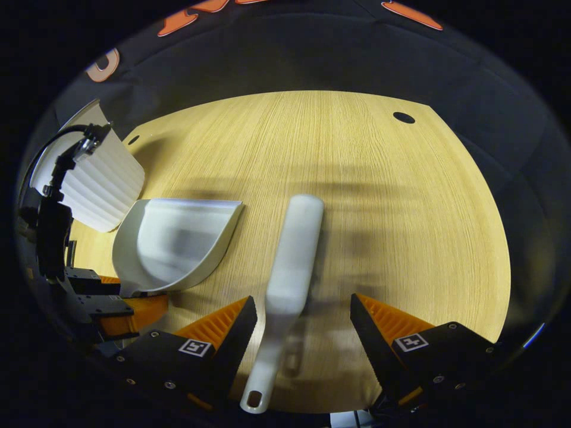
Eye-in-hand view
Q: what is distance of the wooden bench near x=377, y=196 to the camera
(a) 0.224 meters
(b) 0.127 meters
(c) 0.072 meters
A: (a) 0.224 meters
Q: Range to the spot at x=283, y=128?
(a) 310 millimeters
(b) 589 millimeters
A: (a) 310 millimeters
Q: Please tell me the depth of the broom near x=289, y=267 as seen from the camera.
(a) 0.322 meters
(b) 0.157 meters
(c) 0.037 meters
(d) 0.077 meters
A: (b) 0.157 meters
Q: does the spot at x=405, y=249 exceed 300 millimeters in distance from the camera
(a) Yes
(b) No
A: (b) No
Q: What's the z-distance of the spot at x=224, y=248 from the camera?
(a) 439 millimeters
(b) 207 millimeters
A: (b) 207 millimeters
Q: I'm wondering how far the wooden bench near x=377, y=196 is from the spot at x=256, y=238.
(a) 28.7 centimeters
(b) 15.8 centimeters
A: (b) 15.8 centimeters
